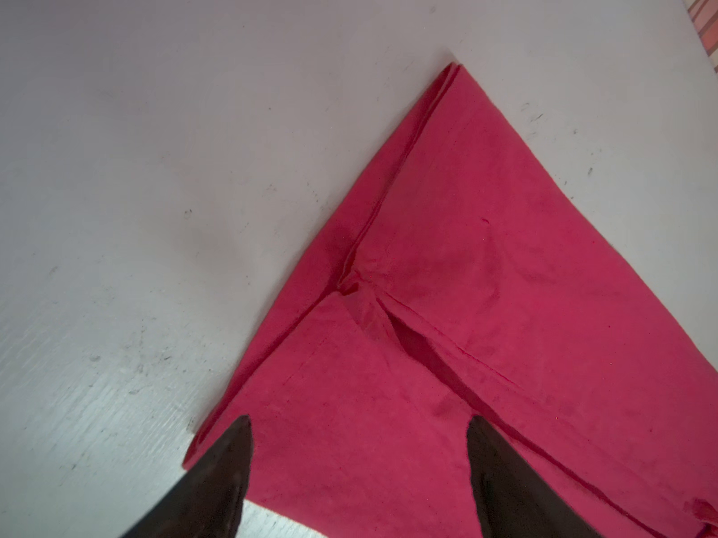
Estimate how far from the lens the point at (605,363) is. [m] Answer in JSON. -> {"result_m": 0.224}
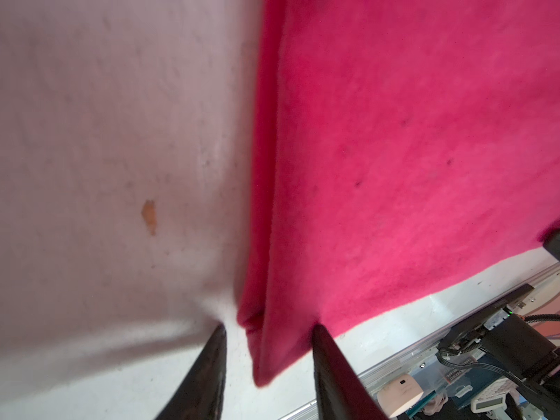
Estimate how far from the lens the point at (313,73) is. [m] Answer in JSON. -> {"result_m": 0.048}
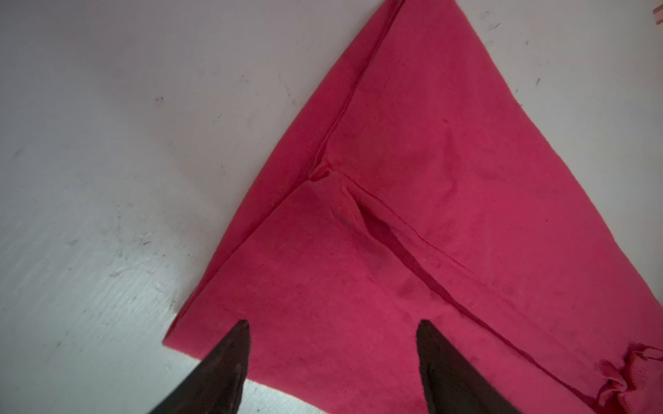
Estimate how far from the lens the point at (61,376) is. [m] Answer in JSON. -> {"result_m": 0.105}
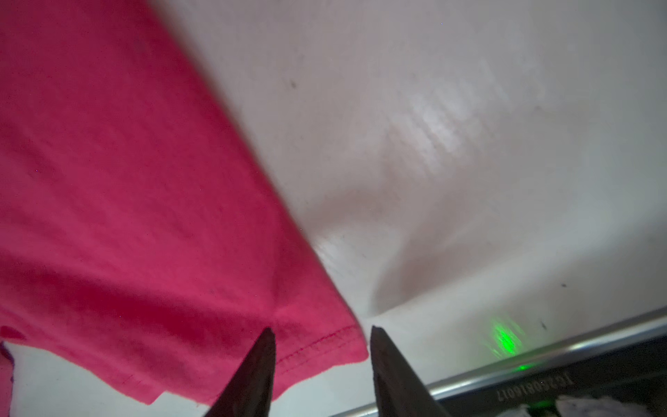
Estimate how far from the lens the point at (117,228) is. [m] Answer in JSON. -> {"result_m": 0.089}
